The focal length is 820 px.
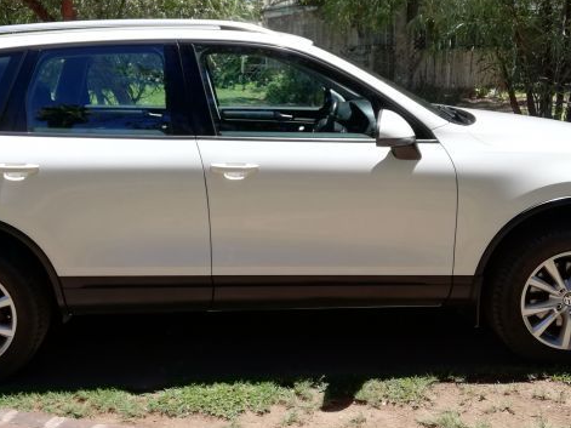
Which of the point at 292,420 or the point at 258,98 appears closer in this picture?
the point at 292,420

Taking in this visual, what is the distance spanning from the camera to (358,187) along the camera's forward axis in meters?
4.14

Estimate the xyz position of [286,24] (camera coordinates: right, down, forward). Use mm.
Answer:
(24, -4358, 18834)

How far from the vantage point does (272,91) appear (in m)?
4.69

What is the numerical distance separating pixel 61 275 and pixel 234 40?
4.98 ft

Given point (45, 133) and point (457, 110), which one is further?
point (457, 110)

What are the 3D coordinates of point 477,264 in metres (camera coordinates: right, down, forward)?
(0.98, 0.26, 4.27)

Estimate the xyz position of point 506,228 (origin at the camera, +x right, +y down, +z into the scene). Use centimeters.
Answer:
(111, 7, 421)

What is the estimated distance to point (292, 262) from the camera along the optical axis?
4215mm

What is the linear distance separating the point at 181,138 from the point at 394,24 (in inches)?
531

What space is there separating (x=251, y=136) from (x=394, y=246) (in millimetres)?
925

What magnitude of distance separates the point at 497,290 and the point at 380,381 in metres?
0.77

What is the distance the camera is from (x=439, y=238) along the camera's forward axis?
4.22m

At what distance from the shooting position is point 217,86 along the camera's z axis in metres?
4.49

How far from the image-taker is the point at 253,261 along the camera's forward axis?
4.20 metres

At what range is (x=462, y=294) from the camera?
14.2ft

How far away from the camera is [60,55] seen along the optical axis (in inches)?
167

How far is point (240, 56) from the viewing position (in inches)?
174

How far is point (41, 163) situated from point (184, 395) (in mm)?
1371

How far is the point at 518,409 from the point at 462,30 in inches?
242

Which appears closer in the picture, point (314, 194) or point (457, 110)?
point (314, 194)
